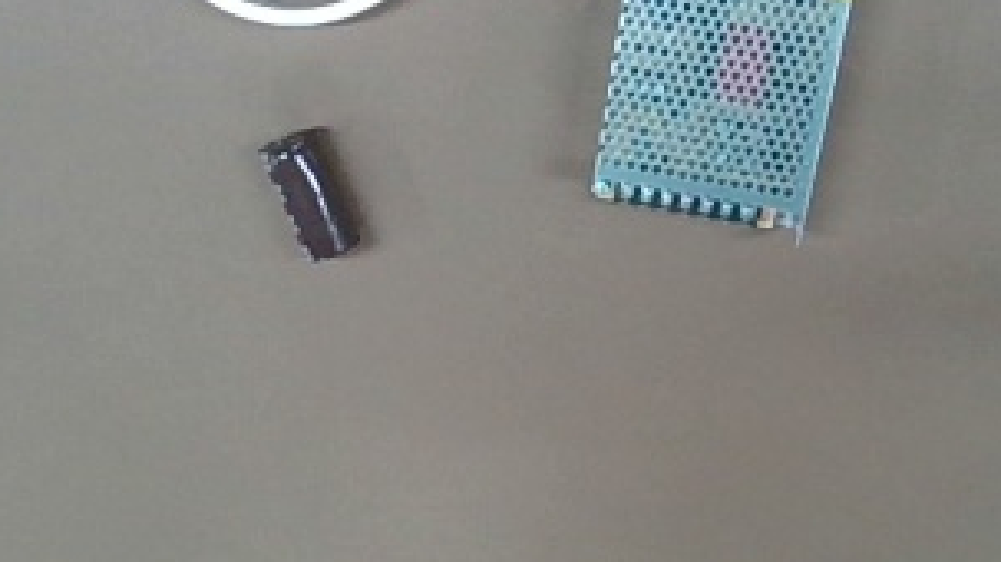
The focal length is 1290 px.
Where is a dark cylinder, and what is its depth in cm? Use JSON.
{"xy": [315, 193], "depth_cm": 61.5}
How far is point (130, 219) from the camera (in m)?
0.65
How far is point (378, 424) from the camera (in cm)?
66.5
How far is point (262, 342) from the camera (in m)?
0.66
